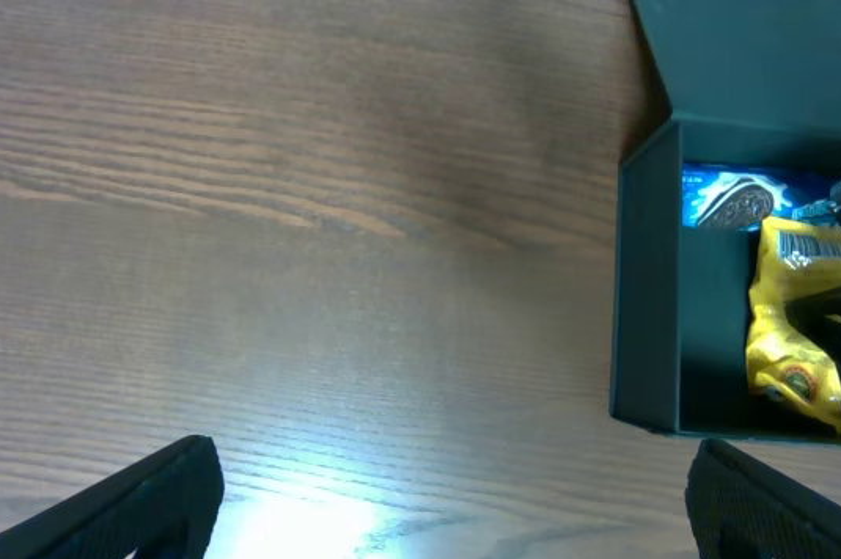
Does the end effector have to travel left to line up with the yellow snack packet?
No

How far does the TCP still need to travel forward to reach the level of the yellow snack packet?
0.226 metres

